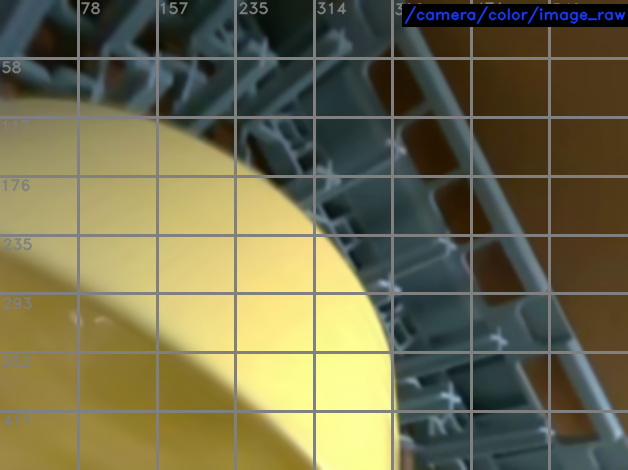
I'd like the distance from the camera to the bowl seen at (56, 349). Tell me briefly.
Roughly 13.9 centimeters from the viewpoint.
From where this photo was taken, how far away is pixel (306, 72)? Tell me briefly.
31.6 centimeters.
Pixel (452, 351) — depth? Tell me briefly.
Maybe 32.4 centimeters.
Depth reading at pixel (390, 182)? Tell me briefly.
Approximately 33.0 centimeters.
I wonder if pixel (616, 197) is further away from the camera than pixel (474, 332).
Yep.
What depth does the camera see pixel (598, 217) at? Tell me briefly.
Maybe 40.8 centimeters.
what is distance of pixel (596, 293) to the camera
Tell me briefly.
Roughly 43.7 centimeters from the viewpoint.
